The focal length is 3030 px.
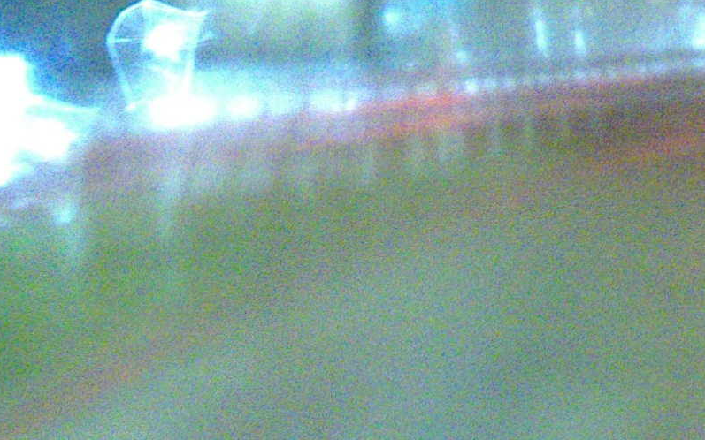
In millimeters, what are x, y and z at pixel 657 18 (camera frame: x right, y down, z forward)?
(2964, -1948, 29348)

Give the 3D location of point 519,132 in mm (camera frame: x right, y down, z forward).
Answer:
(1623, -847, 29495)

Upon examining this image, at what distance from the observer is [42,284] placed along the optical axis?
16546 mm

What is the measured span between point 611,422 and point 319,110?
17277 millimetres

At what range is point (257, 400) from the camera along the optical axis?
12.9 m

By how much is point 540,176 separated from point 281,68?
3.80 m

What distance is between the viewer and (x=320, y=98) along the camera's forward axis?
29572mm

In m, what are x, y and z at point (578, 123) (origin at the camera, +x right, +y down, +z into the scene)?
(2.19, -0.94, 29.47)

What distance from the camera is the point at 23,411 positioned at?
11.5m

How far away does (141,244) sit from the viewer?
63.6ft

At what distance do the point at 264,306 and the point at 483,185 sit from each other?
9694 millimetres

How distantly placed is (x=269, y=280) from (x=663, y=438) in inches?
196

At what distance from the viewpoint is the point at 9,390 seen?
1212 cm

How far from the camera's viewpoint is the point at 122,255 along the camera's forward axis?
18.7 metres

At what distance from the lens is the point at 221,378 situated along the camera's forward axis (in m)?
13.8

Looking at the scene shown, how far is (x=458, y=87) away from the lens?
2958cm

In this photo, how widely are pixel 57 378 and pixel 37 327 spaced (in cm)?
168
